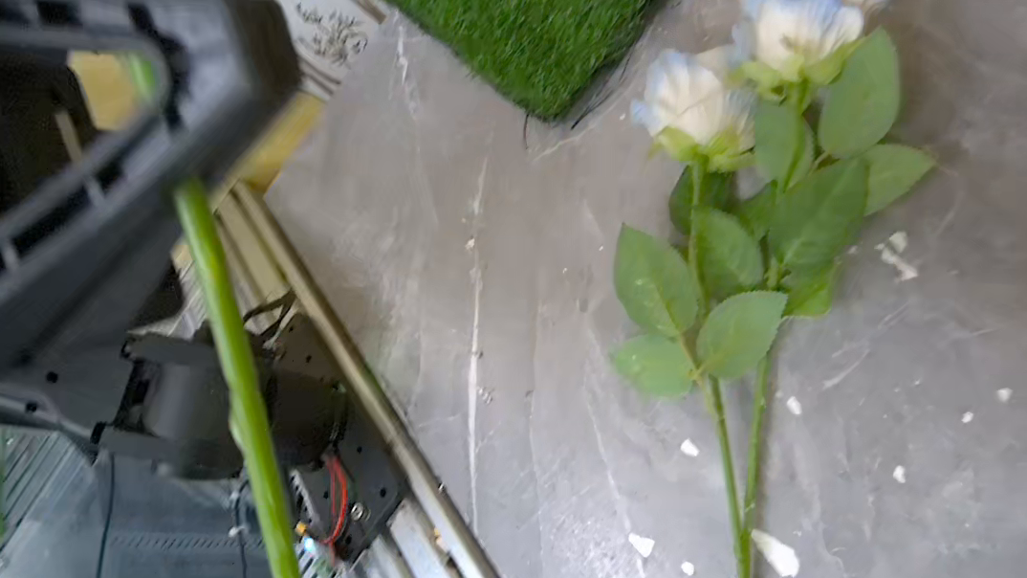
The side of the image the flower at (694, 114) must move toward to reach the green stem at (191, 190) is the left.
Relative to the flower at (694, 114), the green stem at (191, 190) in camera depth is closer.
